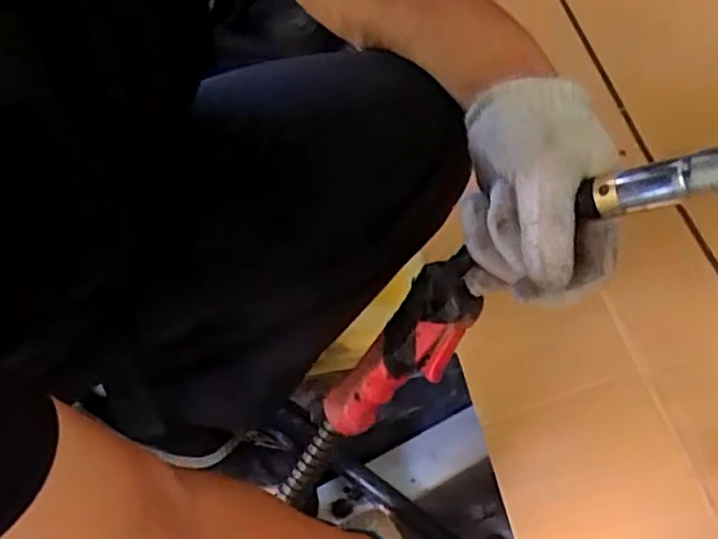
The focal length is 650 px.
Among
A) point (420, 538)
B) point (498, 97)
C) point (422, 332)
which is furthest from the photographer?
point (420, 538)

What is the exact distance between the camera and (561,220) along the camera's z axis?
351 mm

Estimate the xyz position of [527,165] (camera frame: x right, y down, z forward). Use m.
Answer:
(0.094, -0.058, 0.362)

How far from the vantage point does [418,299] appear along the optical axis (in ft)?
1.459

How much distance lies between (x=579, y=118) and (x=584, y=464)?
395mm

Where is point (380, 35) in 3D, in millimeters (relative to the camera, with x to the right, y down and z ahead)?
(15, -164, 459)

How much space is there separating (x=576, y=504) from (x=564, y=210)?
385 millimetres

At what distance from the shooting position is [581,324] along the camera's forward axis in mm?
708

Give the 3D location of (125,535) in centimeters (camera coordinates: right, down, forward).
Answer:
(-10.4, 11.9, 28.9)

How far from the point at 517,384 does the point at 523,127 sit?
0.398 metres

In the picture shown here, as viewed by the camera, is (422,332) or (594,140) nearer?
(594,140)

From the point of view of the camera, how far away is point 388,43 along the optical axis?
1.499 feet

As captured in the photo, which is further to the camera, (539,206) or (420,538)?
(420,538)

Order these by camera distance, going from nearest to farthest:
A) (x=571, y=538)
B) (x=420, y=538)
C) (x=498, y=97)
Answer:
(x=498, y=97), (x=571, y=538), (x=420, y=538)

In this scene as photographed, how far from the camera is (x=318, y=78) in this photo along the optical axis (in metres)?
0.439

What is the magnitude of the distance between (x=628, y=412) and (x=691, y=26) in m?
0.633

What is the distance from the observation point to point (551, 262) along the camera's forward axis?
34.6 cm

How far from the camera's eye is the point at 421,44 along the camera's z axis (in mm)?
440

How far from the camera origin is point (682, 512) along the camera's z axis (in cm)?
58.3

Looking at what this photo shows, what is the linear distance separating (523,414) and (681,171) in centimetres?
41.6

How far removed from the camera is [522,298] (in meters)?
0.374

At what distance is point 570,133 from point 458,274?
0.370 ft

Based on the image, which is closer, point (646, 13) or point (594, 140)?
point (594, 140)
